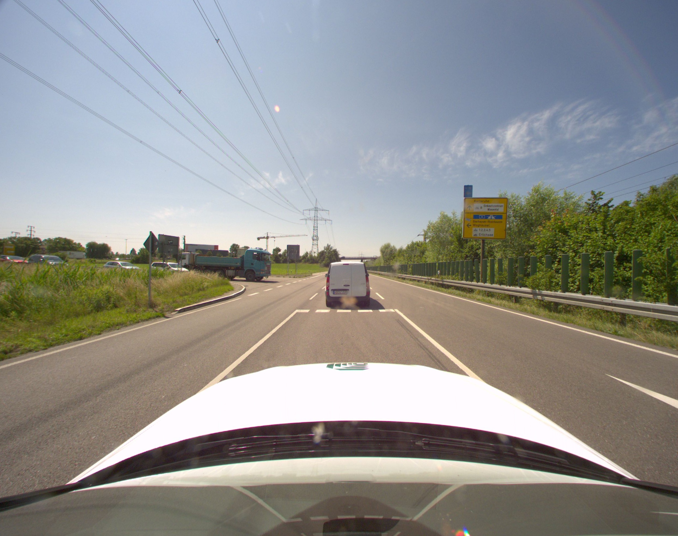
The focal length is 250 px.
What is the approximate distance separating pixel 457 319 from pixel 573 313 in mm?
3753

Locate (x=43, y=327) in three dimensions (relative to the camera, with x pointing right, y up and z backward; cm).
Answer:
(-781, -156, -659)

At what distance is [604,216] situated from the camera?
10.1 meters

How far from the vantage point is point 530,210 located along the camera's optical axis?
1488 cm

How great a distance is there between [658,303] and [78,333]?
1308cm

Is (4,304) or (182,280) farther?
(182,280)

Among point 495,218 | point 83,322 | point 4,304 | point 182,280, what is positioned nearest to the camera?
point 83,322

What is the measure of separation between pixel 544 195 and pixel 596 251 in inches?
257

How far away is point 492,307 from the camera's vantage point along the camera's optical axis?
30.6 feet

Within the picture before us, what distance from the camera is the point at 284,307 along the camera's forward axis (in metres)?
9.74

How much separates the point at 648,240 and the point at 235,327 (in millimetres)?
12797

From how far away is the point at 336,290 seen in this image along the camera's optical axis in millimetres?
9593

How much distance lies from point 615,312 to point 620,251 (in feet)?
12.1

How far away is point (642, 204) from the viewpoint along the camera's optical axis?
8.96 metres

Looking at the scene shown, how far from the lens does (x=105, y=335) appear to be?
6054 millimetres

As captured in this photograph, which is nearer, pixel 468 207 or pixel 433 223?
pixel 468 207

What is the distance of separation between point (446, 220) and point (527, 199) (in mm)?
9855

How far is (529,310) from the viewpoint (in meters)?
8.60

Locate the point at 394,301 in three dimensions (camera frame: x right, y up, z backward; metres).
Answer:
(2.25, -1.54, -11.33)

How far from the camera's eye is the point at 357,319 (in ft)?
24.2

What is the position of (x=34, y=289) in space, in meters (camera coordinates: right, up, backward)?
(-9.53, -0.69, -7.82)

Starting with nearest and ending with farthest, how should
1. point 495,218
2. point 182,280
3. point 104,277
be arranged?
point 104,277
point 182,280
point 495,218
